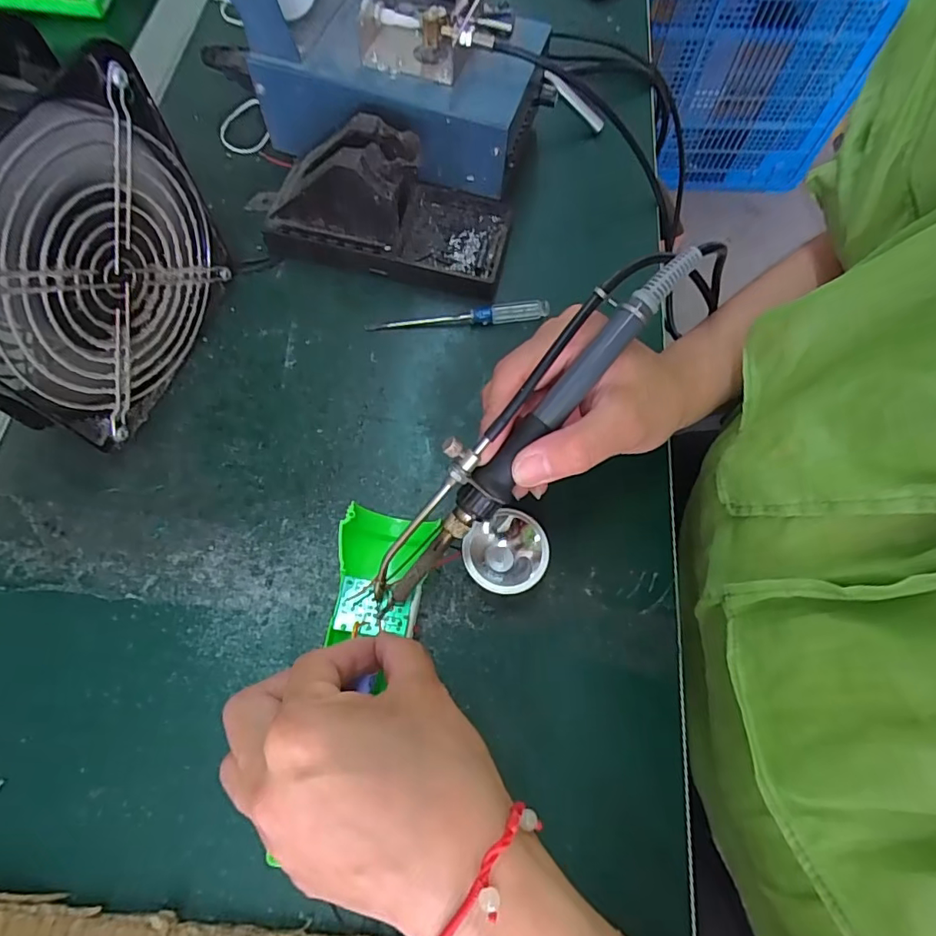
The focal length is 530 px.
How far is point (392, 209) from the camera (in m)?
0.323
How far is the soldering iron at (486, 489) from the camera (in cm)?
23.6
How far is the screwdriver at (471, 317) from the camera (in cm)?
35.9
